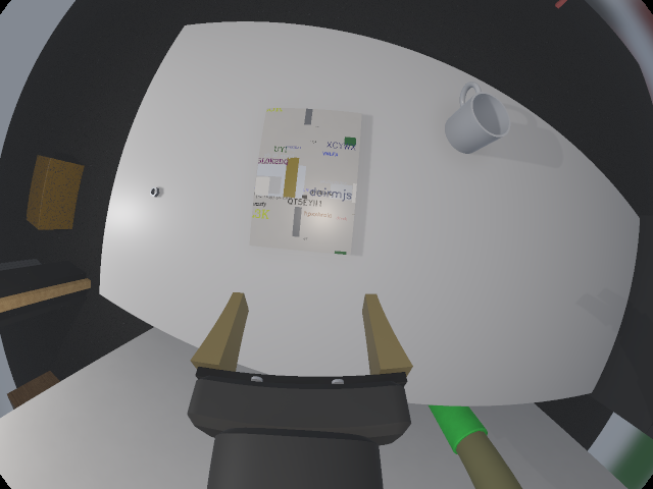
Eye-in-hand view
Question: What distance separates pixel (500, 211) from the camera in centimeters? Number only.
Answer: 36

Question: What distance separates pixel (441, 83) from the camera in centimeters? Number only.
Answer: 34

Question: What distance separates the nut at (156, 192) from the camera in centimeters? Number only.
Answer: 35

